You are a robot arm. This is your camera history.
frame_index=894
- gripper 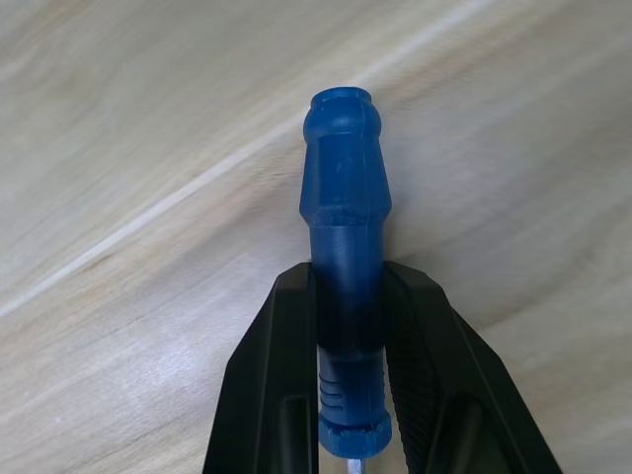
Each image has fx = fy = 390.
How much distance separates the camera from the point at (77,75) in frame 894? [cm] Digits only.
13.1
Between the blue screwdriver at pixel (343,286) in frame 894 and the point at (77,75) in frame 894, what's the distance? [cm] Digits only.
11.8
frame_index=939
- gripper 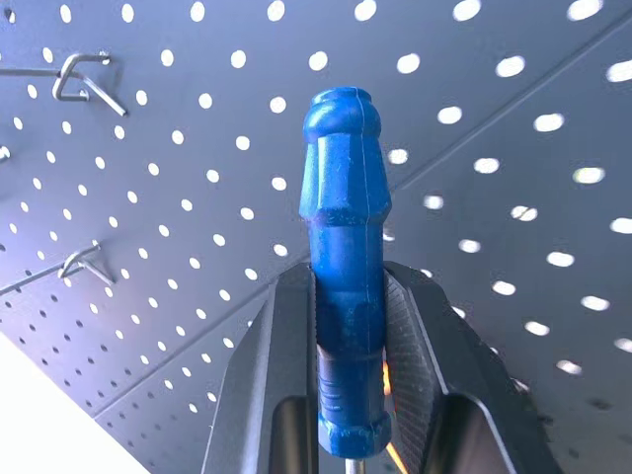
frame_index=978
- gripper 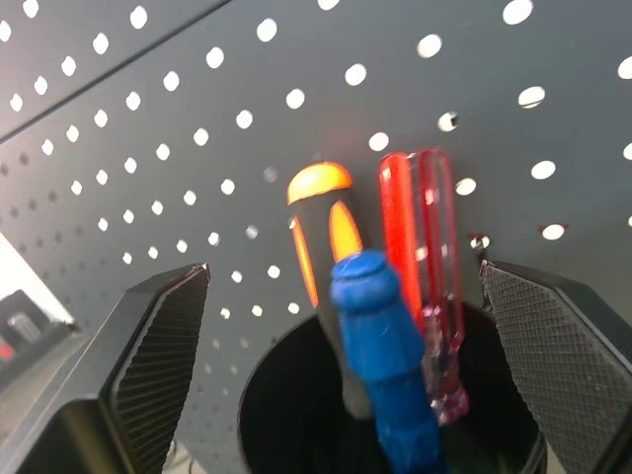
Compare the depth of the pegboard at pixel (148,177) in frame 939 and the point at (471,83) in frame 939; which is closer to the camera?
point at (471,83) in frame 939
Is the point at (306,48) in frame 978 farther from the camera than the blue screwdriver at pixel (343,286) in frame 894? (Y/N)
Y
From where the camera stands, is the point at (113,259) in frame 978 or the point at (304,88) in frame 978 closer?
point at (304,88) in frame 978
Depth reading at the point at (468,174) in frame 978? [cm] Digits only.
15.8
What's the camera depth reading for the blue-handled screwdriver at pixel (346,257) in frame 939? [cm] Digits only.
8.6
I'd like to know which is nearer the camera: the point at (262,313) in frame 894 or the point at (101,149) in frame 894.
point at (262,313) in frame 894
